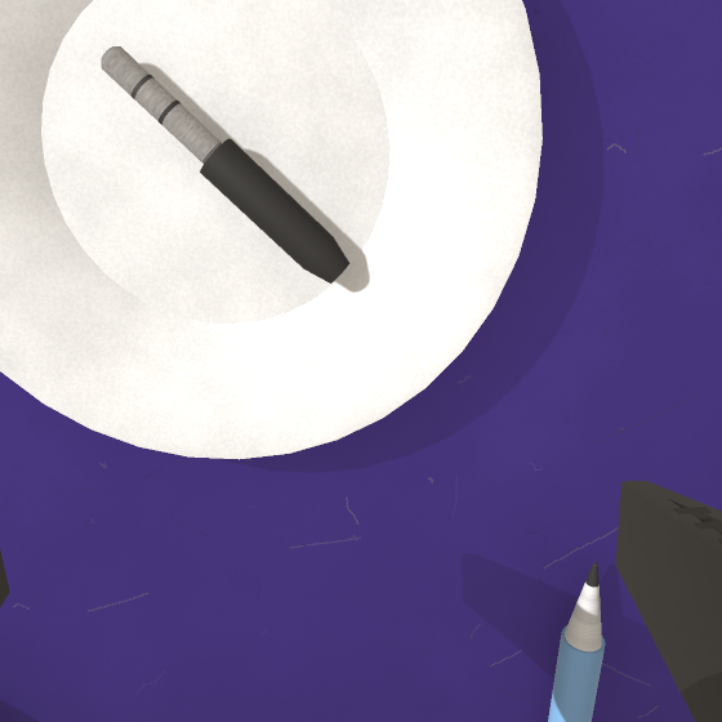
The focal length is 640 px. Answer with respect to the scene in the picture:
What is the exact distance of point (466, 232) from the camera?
0.14 metres

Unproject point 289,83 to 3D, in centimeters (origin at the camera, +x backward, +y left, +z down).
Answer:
(-14.4, 1.6, -6.2)

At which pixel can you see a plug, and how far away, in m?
(234,173), 0.141 m

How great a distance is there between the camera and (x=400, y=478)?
180 millimetres

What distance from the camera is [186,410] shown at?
6.31 inches

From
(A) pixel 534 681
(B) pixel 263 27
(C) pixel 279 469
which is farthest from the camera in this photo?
(A) pixel 534 681

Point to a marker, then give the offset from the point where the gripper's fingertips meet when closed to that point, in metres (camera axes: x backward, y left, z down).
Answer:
(579,658), offset (-0.082, -0.071, 0.057)

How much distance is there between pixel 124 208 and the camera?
154 millimetres

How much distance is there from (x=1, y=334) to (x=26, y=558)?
0.250ft

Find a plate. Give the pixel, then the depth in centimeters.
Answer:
(194,280), 15.9 centimeters

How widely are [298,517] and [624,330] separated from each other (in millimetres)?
102

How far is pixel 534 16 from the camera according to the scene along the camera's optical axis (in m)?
0.14

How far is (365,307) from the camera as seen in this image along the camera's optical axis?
6.11 inches

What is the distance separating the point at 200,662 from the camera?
202 millimetres

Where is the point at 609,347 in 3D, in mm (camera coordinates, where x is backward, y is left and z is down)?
(-167, -64, -4)

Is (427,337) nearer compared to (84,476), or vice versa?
(427,337)

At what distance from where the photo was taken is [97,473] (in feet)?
0.59

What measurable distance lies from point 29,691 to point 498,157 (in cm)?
21.4

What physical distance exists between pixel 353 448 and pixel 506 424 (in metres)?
0.04
